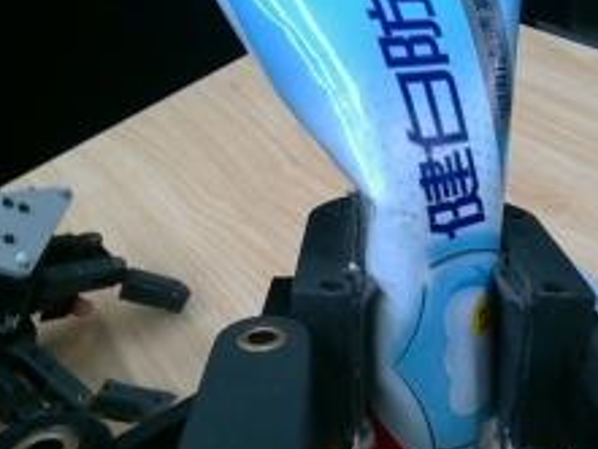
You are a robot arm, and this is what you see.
**how far between point (350, 17) and point (572, 369)
Use cm. No need to be exact. Format: JSON**
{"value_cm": 6}

**Q: distance between point (480, 147) and point (55, 426) (cm)? No need to be exact. Format: JSON**
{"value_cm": 6}

**Can you see whether point (350, 17) or point (280, 177) is farther from the camera? Format: JSON**
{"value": "point (280, 177)"}

